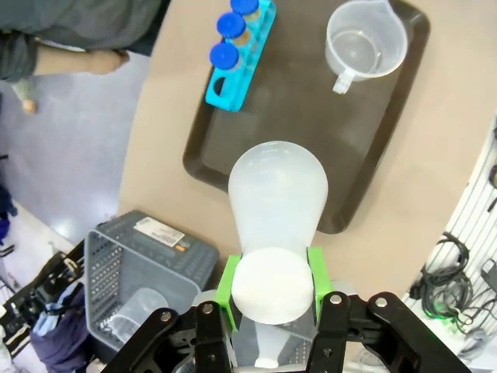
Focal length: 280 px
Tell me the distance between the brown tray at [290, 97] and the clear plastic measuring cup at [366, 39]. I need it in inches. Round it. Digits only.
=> 6
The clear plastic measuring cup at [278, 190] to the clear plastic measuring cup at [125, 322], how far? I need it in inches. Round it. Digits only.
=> 21
